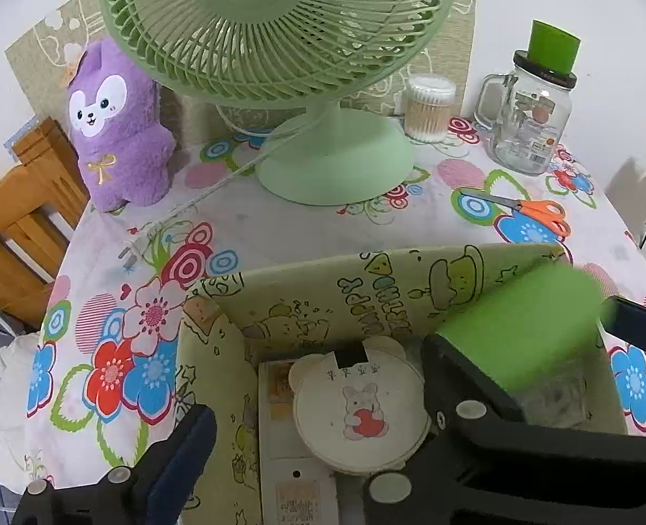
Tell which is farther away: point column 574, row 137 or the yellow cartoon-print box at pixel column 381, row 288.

Point column 574, row 137, I'd say.

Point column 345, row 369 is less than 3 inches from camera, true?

no

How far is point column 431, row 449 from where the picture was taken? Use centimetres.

Point column 431, row 449 sits about 6 centimetres away.

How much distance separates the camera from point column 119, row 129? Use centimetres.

The depth is 28 centimetres.

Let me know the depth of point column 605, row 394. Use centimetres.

That's 10 centimetres.

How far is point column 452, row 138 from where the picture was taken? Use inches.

15 inches.

